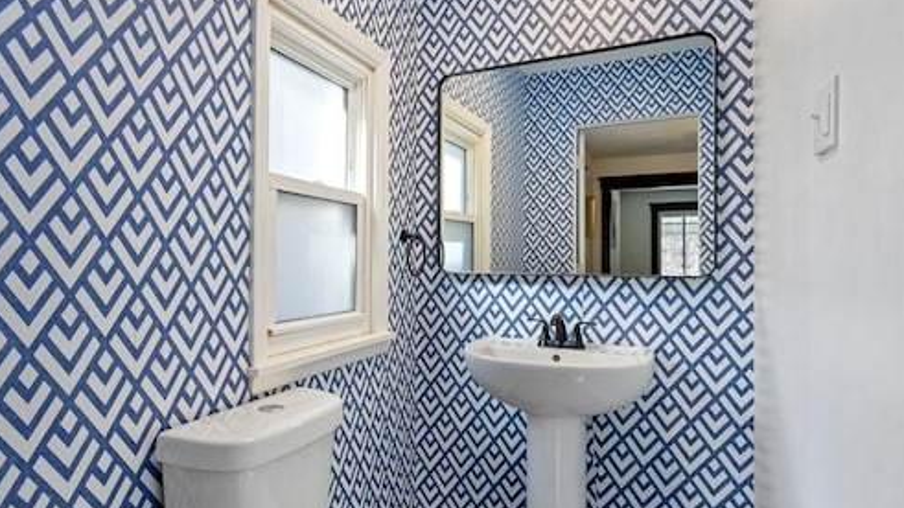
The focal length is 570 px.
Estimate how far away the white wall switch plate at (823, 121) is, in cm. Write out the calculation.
Edges: (824, 85), (824, 155)
True span ≈ 11.4 cm
Apparent span = 155 − 85 = 70 px
Depth = focal length × true span ÷ apparent span = 570 × 11.4 ÷ 70 = 92.8 cm
